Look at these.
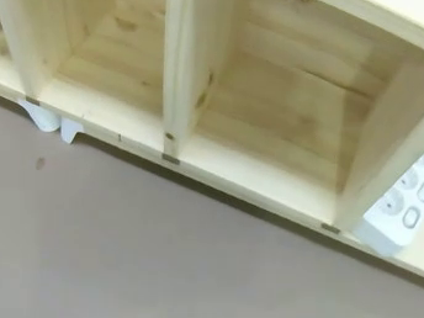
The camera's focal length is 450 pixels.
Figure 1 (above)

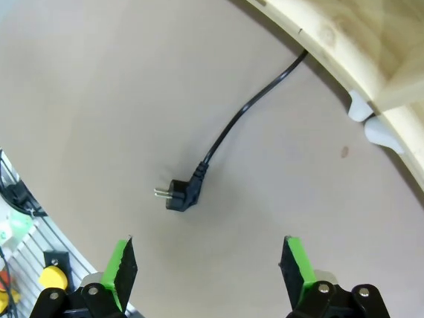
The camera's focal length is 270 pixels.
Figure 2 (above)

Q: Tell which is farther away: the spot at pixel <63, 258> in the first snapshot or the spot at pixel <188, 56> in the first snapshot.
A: spot at pixel <63, 258> in the first snapshot
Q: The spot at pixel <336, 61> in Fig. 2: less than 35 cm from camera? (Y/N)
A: Y
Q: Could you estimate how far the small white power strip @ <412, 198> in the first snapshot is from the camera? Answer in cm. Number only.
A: 46.4
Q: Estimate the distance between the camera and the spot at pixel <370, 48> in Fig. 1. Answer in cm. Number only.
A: 47.8
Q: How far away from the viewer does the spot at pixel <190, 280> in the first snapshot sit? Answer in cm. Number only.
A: 48.6
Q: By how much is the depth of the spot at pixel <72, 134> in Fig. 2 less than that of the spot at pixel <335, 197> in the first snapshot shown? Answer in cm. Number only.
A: 13.6
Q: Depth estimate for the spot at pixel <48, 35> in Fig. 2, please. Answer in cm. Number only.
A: 34.6
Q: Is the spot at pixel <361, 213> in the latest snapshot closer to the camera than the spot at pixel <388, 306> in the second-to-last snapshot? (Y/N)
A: Y
